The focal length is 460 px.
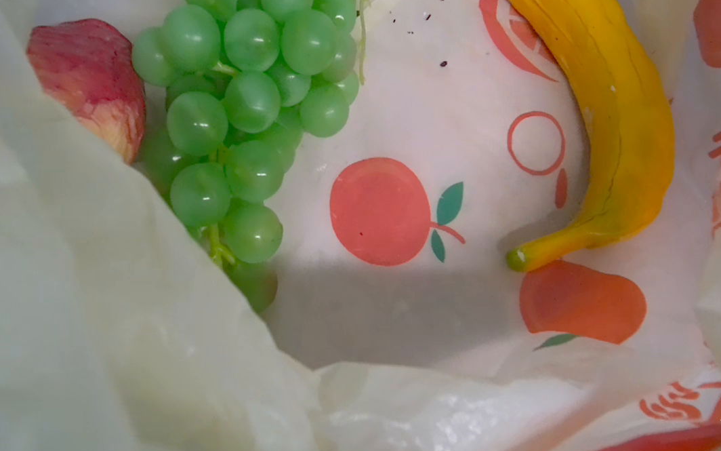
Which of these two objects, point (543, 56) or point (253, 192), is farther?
point (543, 56)

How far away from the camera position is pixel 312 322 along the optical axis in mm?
164

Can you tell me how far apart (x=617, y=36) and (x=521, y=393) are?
0.149 metres

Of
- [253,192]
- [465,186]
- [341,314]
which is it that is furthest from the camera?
[465,186]

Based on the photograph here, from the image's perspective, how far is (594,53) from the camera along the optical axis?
0.638 ft

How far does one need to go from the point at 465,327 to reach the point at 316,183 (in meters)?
0.077

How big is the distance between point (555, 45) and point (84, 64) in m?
0.186

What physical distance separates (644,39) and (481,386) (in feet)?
0.550

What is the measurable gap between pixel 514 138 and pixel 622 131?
1.53 inches

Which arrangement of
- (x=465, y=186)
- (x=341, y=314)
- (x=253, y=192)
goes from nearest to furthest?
(x=253, y=192), (x=341, y=314), (x=465, y=186)

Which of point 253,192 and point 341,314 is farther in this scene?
point 341,314

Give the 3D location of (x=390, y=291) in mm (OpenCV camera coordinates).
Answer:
(10, 23, 176)

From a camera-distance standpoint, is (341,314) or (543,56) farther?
(543,56)

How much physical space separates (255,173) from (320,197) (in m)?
0.043

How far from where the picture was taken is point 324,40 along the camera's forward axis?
0.138 meters

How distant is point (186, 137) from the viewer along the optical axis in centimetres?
12.9

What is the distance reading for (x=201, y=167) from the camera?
5.09 inches

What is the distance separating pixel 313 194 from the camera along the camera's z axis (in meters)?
0.174

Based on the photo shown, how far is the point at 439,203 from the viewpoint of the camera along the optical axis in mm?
190

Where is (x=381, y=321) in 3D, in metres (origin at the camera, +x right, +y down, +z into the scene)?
(0.006, 0.033, 0.172)

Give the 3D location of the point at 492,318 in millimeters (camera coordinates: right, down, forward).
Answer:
(49, 33, 183)

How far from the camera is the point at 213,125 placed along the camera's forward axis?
0.428ft

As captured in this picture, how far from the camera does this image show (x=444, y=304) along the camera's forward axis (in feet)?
0.590
